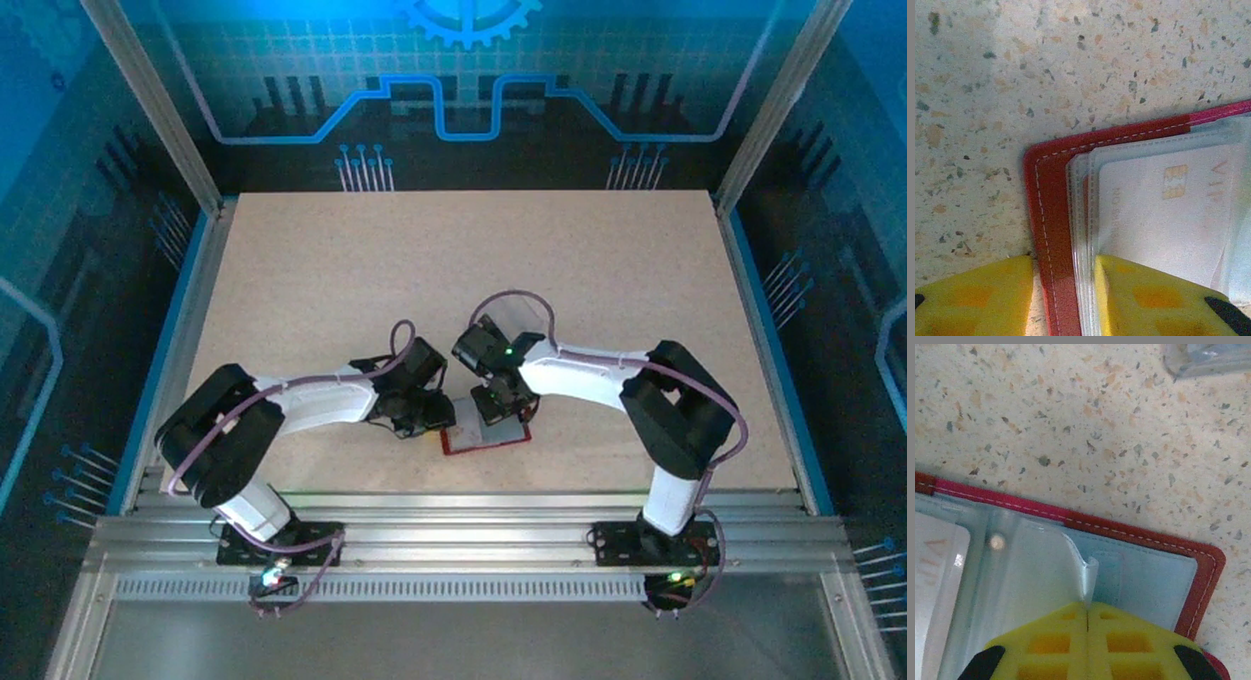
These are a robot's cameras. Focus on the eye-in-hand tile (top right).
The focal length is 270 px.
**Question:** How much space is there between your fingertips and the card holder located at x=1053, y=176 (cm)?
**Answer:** 3.4 centimetres.

